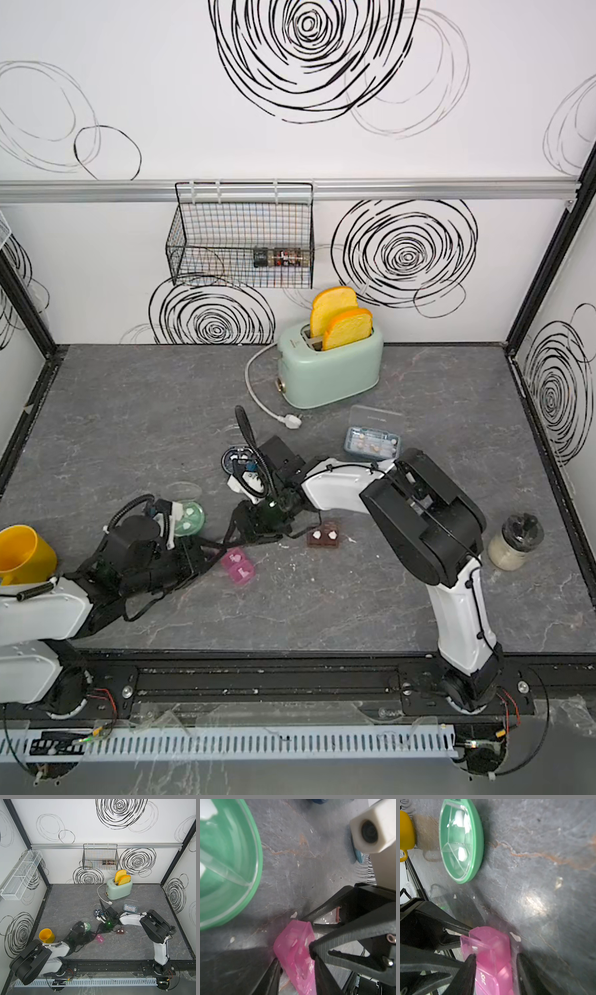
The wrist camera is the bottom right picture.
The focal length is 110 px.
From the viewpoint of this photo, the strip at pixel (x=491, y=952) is 85 millimetres away.
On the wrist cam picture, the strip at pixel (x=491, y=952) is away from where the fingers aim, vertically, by 14 millimetres up.
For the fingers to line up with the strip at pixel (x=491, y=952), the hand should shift 4 millimetres to the left.
